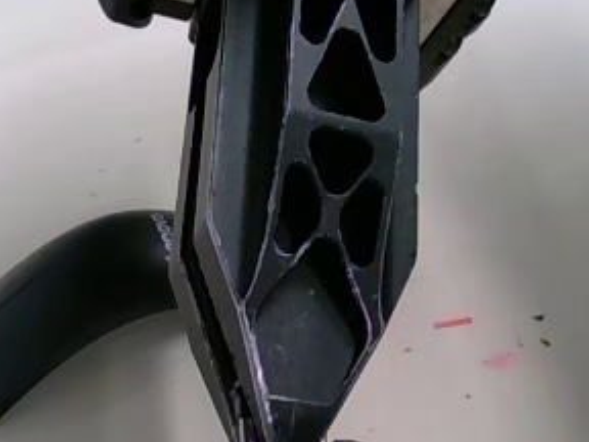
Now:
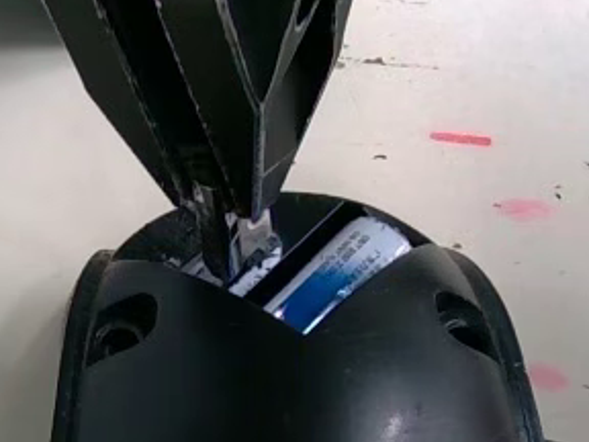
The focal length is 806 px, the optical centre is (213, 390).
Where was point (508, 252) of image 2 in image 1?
[499, 391]
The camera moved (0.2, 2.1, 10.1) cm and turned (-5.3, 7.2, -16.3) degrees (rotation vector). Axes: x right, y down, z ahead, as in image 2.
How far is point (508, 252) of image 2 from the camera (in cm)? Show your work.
Match in image 1: (499, 391)
Lens distortion: small
With the camera's turn undone = (499, 391) rotated by (5.3, -7.2, 16.3) degrees = (390, 382)
Disparity in y = 382 - 252 = 130 px
Pixels from centre = 382 - 390 = -8 px
Depth = (focal length * move down - pixels from centre * move ahead) / disparity = (806 * 2.1 - (-8) * 10.1) / 130 = (1692.6 - (-80.8)) / 130 = 1773.4 / 130 = 13.6 cm
